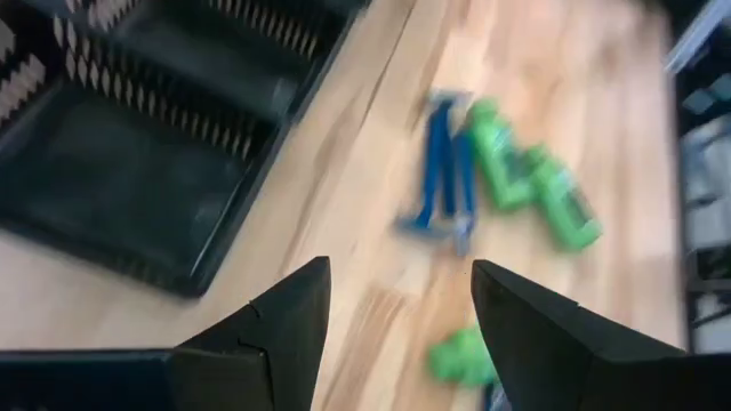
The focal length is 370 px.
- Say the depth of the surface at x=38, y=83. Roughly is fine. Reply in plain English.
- Its depth is about 215 mm.
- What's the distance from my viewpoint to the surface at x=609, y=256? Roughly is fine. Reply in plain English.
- Approximately 362 mm.
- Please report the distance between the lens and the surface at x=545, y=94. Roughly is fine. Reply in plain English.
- Maybe 412 mm.
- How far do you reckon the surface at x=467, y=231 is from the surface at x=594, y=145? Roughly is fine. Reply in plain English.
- It comes to 228 mm.
